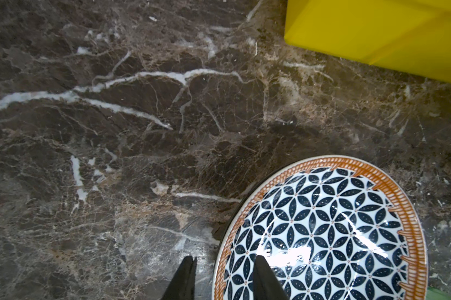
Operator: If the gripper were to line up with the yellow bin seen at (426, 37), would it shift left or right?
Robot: right
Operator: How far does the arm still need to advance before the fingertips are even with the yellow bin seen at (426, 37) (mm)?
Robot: approximately 120 mm
